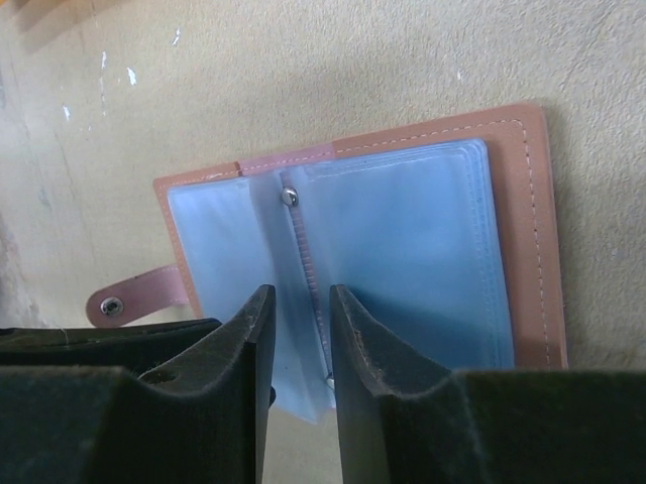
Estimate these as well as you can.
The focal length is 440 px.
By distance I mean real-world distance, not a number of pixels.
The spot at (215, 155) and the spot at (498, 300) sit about 12 cm from each other.
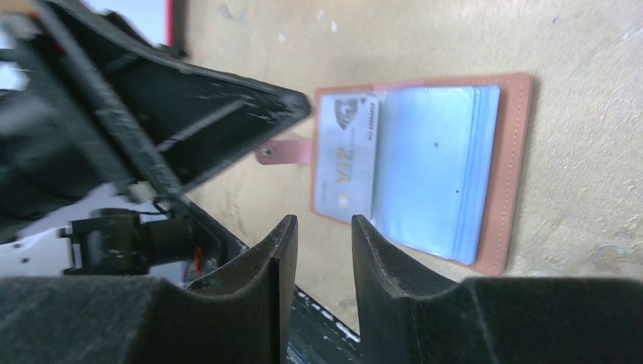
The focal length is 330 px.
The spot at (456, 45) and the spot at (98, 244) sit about 41 cm from each other.
